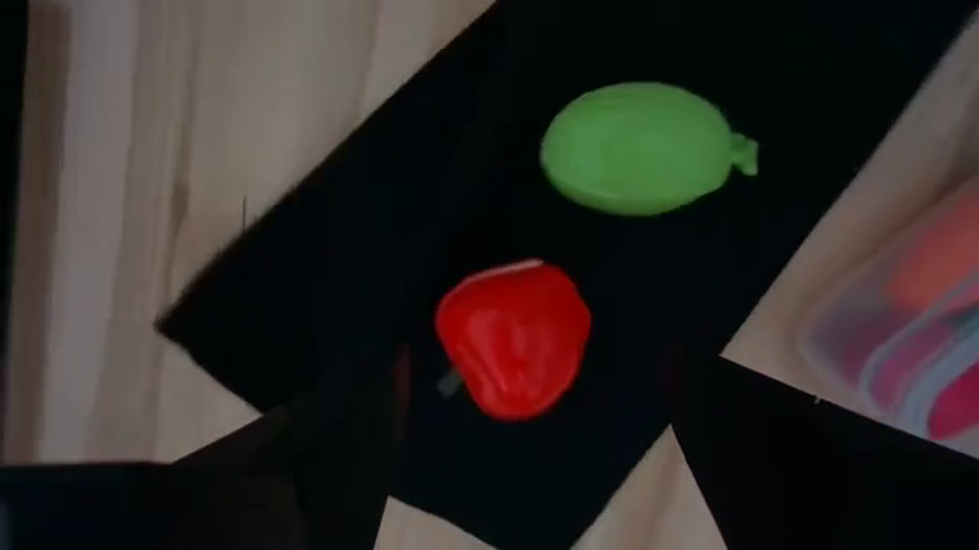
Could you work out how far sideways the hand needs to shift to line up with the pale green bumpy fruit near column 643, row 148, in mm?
Relative to the jaws, the side-to-side position of the pale green bumpy fruit near column 643, row 148 is 38 mm right.
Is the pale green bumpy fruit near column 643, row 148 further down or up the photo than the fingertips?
In the photo, the pale green bumpy fruit near column 643, row 148 appears further up.
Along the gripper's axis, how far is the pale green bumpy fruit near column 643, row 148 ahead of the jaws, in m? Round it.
Along the tool axis, the pale green bumpy fruit near column 643, row 148 sits beyond the tool tip by 0.07 m.
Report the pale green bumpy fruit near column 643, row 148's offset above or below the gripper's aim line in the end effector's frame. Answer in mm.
The gripper's vertical error to the pale green bumpy fruit near column 643, row 148, expressed in its own frame, is 40 mm up.
